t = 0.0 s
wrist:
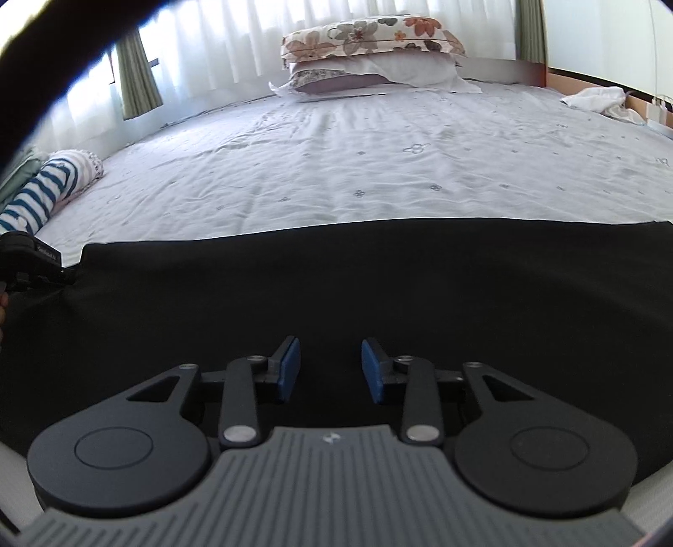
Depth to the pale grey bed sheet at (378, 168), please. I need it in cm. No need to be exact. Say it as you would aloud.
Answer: forty-two centimetres
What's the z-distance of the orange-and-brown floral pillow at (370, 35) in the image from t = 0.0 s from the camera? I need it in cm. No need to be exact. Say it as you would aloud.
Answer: ninety-five centimetres
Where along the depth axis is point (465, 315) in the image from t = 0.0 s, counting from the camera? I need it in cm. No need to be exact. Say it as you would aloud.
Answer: nineteen centimetres
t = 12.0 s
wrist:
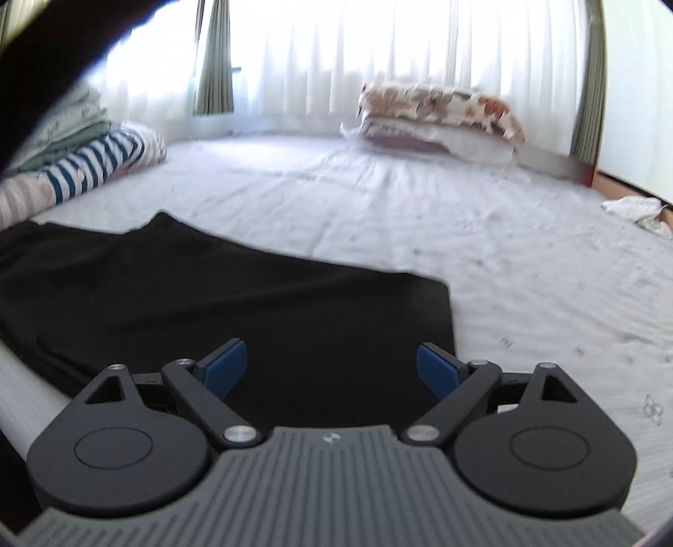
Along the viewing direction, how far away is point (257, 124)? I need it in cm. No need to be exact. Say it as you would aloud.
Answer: one hundred seventy-four centimetres
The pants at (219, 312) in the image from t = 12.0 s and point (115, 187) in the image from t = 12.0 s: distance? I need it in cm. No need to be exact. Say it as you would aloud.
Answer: seventy-two centimetres
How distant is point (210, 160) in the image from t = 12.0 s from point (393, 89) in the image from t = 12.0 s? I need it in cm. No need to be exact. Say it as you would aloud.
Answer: seventy-eight centimetres
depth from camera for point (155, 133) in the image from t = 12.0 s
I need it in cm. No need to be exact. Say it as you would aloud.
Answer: ninety-seven centimetres
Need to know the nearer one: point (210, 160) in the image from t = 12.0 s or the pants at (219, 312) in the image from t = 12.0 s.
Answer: the pants at (219, 312) in the image from t = 12.0 s
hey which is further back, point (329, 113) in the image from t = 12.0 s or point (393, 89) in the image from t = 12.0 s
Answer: point (329, 113) in the image from t = 12.0 s
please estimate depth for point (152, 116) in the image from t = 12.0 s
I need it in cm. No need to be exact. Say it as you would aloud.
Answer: one hundred thirty-six centimetres
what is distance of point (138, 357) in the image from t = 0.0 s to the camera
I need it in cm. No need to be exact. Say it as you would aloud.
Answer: seventeen centimetres
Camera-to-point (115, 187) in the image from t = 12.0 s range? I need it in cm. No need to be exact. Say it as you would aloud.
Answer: sixty-nine centimetres
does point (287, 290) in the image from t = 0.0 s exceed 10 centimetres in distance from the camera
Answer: yes
